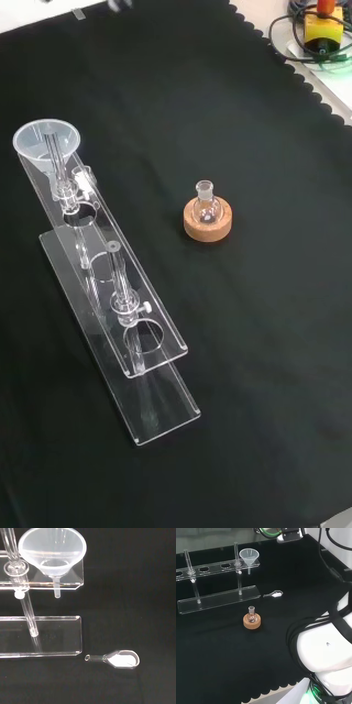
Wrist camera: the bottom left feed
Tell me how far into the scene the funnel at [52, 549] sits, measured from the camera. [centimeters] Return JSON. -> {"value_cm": 33.5}
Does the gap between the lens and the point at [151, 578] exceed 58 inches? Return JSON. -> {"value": false}
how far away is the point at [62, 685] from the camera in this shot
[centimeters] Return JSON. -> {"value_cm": 41.6}
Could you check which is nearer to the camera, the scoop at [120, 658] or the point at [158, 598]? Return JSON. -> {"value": "scoop at [120, 658]"}
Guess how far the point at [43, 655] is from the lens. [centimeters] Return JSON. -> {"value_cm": 45.3}
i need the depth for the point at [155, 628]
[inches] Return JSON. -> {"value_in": 19.9}
